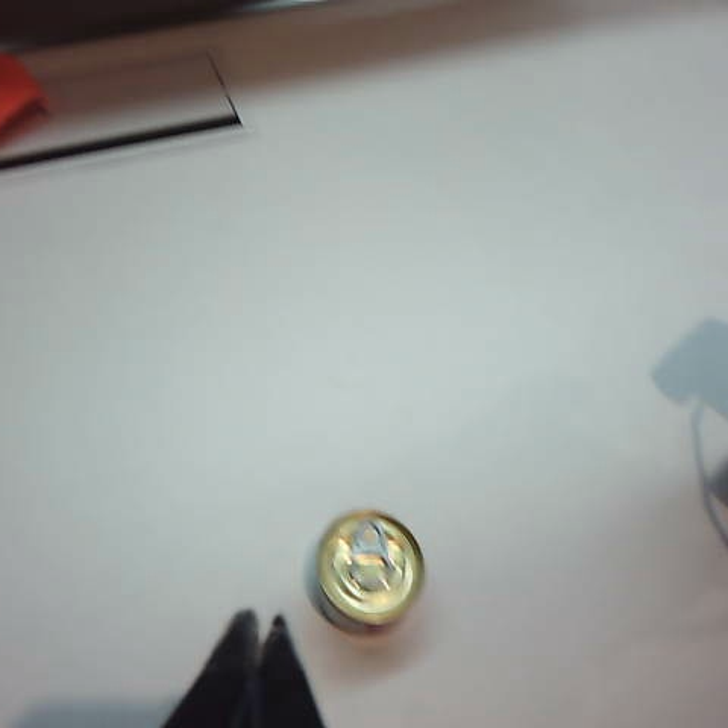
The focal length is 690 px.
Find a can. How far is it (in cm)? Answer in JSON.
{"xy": [367, 557], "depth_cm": 30.9}
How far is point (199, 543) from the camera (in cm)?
38.4
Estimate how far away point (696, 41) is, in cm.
66.8
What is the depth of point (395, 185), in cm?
54.1
